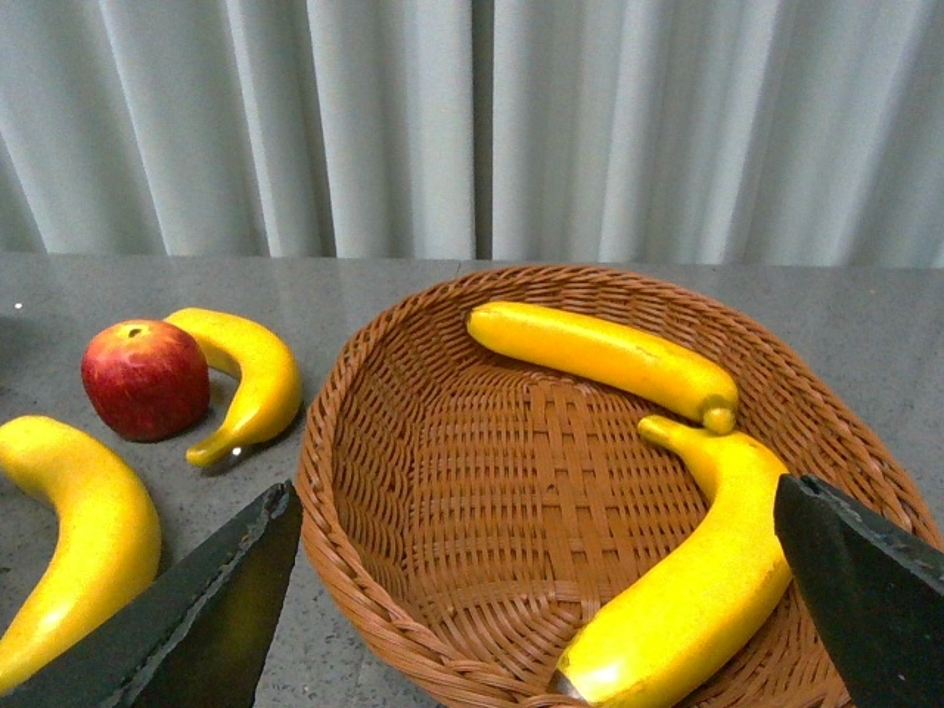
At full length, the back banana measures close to 176 mm.
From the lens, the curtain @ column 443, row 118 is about 573 mm away.
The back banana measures 39 mm across.
